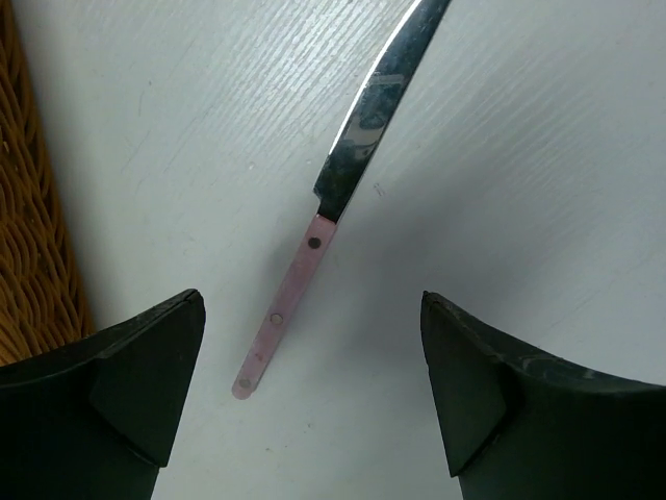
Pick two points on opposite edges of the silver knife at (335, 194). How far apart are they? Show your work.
True size ≈ 1.7 cm
Opposite edges: (316, 185), (348, 201)
Size in pixels = √((348 - 316)² + (201 - 185)²) = 36 px
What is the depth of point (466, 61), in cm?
16.6
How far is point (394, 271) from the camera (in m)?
0.201
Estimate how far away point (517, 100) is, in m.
0.169
